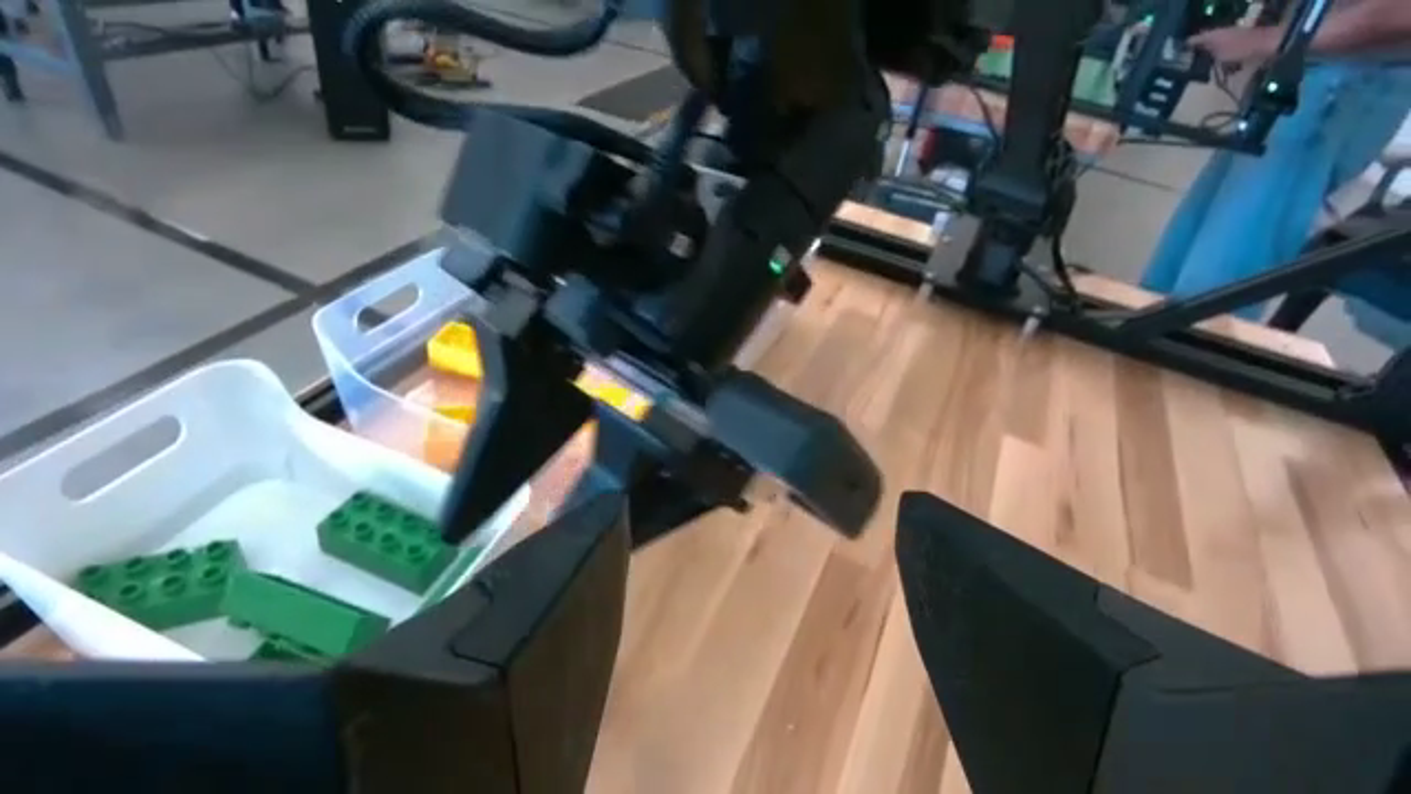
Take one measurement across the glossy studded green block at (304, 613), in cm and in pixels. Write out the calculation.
True size ~ 2.2 cm
Edges: (295, 642), (312, 592)
Apparent size = sqrt((312 - 295)**2 + (642 - 592)**2) = 53 px
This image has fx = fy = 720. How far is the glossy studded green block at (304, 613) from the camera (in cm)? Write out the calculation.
Distance = focal length * true size / apparent size = 720 * 2.2 / 53 = 29.9 cm
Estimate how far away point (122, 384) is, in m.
1.716
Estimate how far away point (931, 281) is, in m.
0.724
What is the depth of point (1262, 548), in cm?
49.6
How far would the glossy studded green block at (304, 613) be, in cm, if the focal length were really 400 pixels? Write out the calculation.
Distance = focal length * true size / apparent size = 400 * 2.2 / 53 = 16.6 cm
